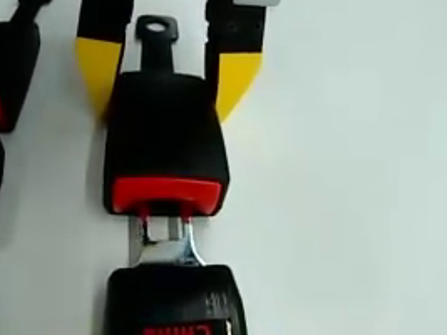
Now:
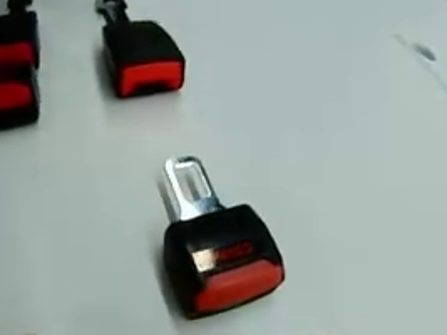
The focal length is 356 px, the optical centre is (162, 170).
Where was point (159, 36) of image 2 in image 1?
[205, 126]
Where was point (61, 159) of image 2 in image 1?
[6, 309]
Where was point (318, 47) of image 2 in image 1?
[425, 155]
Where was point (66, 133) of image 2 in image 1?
[24, 263]
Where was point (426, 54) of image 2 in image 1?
out of view
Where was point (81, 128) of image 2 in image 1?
[47, 260]
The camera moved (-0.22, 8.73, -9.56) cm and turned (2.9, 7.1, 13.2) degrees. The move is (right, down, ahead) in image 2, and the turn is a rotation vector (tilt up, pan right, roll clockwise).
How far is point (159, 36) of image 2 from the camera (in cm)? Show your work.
Same point in image 1: (205, 126)
Lens distortion: too large to triangulate
Estimated depth ≈ 25.3 cm
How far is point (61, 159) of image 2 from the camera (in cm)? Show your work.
Same point in image 1: (6, 309)
Lens distortion: too large to triangulate
Estimated depth ≈ 21.6 cm
